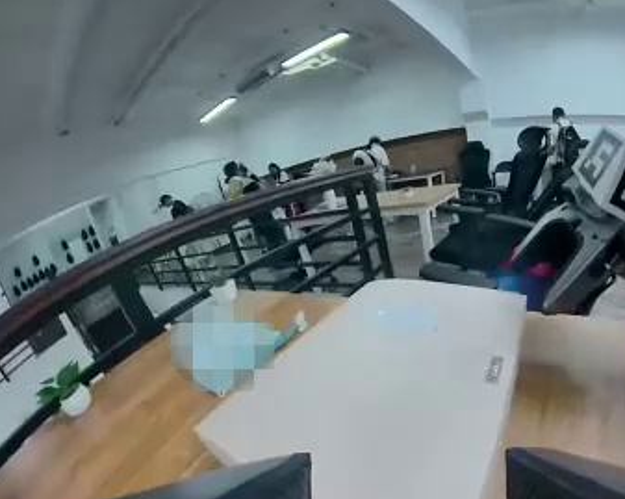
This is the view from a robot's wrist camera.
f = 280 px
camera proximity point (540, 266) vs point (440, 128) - point (540, 266)
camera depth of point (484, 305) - 0.28 m
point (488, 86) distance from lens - 3.65 m
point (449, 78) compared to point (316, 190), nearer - point (316, 190)
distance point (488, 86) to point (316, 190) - 4.20 m
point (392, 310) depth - 0.33 m
